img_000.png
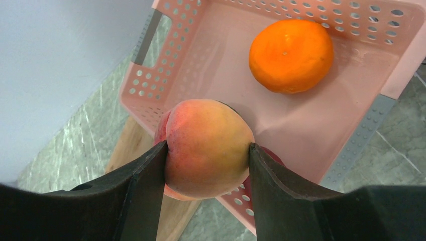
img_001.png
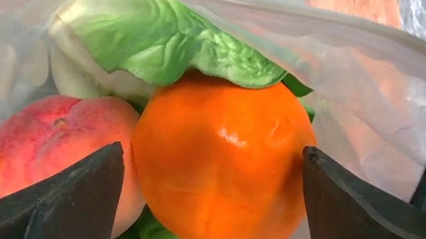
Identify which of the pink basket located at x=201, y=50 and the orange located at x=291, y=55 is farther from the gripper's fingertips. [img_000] pink basket
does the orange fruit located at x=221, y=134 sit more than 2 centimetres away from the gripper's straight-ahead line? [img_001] No
